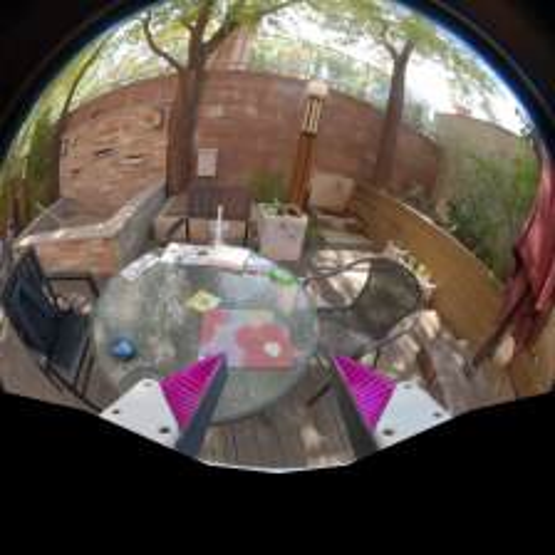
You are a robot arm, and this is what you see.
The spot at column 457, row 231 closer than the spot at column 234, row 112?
yes
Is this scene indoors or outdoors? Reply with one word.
Outdoors
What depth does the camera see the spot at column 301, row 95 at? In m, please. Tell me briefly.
2.59 metres, roughly.
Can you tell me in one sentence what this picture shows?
A gripper with two pink-lined fingers faces a round glass patio table holding a floral mat, a blue computer mouse and a drink cup, with chairs, trees and a wall around it.
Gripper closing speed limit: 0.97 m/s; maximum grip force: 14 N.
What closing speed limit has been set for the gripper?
The gripper's closing speed limit is 0.97 m/s.
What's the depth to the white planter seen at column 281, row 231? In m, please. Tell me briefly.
About 2.09 metres.
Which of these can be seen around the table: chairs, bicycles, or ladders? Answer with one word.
Chairs
